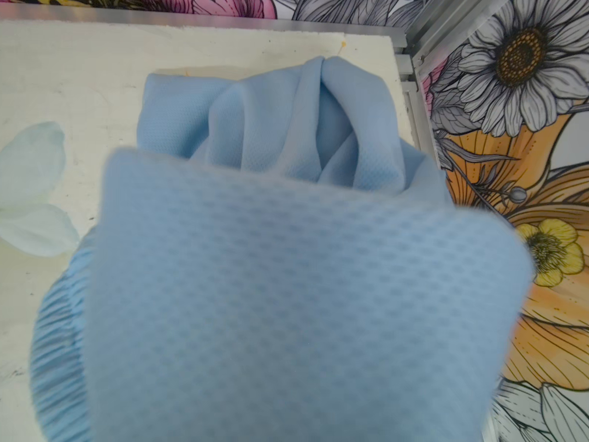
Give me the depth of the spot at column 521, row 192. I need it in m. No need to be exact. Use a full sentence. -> The camera is separated from the spot at column 521, row 192 by 0.23 meters.
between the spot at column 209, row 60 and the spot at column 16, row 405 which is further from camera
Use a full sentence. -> Checking the spot at column 209, row 60 against the spot at column 16, row 405, the farther from the camera turns out to be the spot at column 209, row 60.
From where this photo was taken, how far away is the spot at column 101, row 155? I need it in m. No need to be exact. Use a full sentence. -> The estimated depth of the spot at column 101, row 155 from the camera is 0.18 meters.
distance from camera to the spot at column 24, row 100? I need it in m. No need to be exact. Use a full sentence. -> The camera's distance to the spot at column 24, row 100 comes out to 0.17 meters.
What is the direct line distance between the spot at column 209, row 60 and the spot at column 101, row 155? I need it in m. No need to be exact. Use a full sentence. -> The straight-line distance between the spot at column 209, row 60 and the spot at column 101, row 155 is 0.11 meters.
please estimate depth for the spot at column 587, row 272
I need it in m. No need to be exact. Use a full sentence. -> From where the picture was taken, the spot at column 587, row 272 is about 0.20 meters away.
